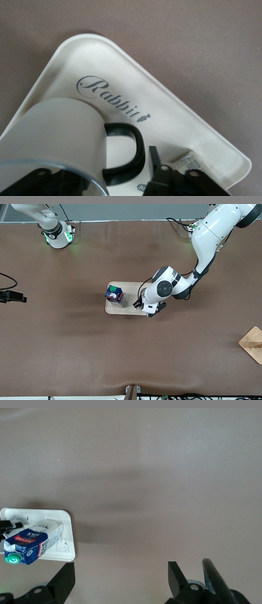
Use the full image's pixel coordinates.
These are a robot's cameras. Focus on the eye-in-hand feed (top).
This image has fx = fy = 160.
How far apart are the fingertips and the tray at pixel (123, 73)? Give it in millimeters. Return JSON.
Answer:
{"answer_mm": 89}
